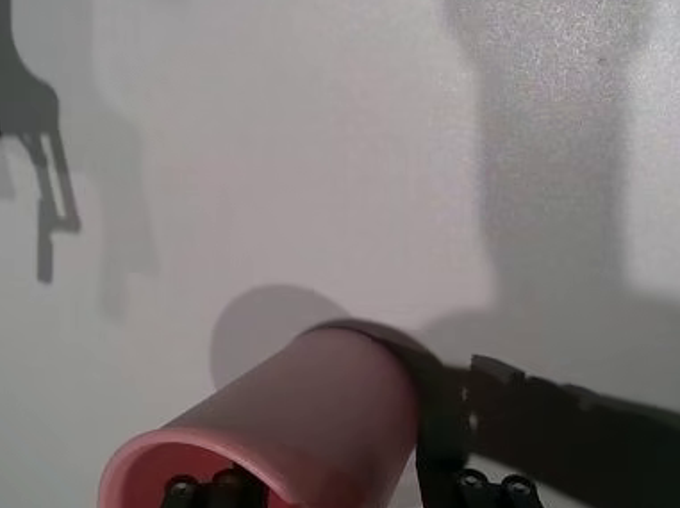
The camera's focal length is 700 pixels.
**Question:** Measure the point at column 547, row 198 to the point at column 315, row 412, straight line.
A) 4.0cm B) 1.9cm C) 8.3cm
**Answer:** C

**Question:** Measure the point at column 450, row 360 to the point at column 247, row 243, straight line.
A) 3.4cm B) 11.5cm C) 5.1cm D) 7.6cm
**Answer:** D

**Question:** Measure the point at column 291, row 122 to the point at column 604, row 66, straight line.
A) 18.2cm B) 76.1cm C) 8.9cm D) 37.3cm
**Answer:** C

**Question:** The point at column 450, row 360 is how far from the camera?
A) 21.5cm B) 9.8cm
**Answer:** A

